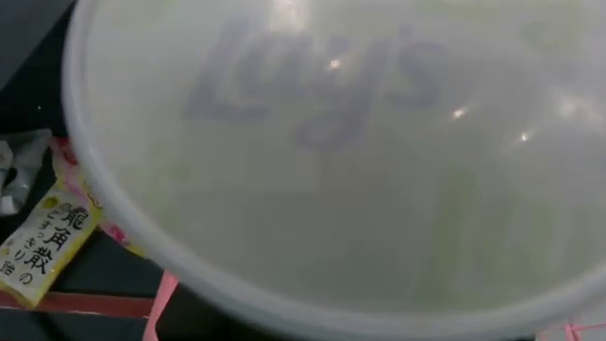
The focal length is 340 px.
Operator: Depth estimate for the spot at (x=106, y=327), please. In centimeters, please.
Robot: 50.9 cm
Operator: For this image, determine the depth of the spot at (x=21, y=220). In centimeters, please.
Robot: 57.2 cm
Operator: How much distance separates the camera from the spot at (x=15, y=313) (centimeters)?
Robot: 51.8 cm
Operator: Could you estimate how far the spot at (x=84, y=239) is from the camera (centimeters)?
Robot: 52.3 cm
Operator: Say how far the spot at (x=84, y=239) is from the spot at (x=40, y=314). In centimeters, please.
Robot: 12.7 cm
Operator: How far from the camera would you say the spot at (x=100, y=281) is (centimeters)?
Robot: 50.7 cm
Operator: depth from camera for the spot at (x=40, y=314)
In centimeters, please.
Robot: 50.9 cm
